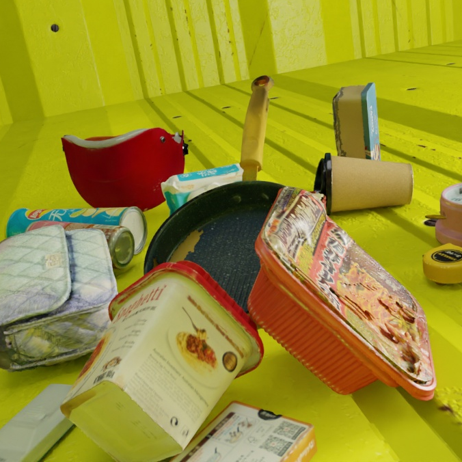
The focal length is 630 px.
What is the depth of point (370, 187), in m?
0.879
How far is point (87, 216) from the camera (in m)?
0.900
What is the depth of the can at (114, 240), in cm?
85.5
